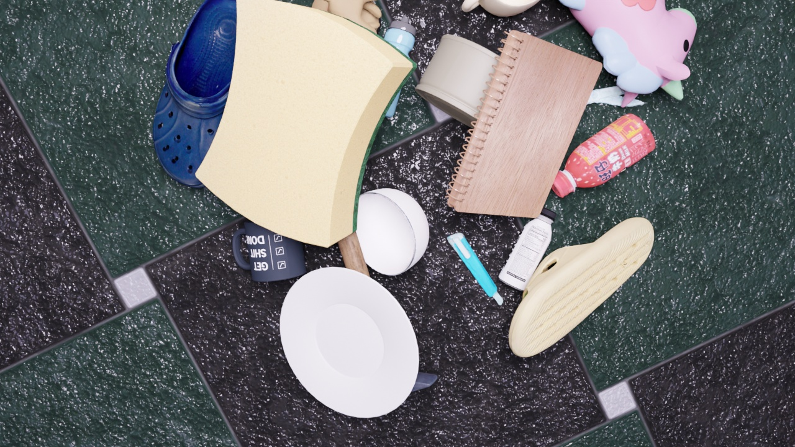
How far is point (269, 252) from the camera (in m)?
0.725
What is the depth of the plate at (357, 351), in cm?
74.9
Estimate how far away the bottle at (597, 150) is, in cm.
76.1
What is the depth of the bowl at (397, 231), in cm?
74.9
